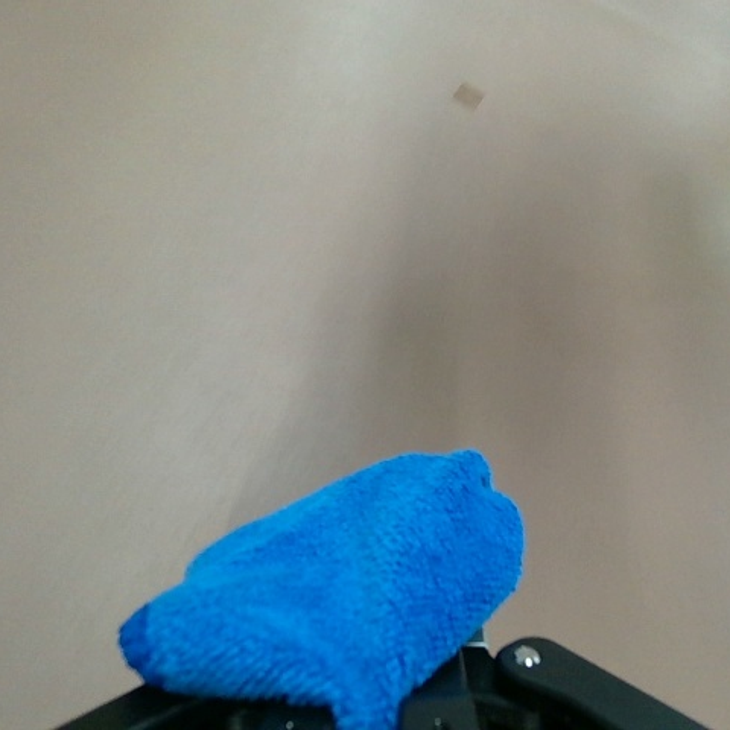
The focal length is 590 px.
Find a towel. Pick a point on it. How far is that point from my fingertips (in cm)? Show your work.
Where the fingertips would meet: pixel (402, 594), depth ≈ 16.4 cm
Towel: pixel (335, 601), depth ≈ 10.4 cm
Ahead = object depth - fingertip depth = 10.4 - 16.4 = -6.0 cm
Right of the fingertips ≈ -0.8 cm
Down from the fingertips ≈ -2.2 cm
Total distance = √(ahead² + right² + down²) = √((-6.0)² + (-0.8)² + (-2.2)²) = 6.4 cm
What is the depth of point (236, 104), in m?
0.453
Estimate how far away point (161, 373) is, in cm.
34.2
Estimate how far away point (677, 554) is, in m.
0.401
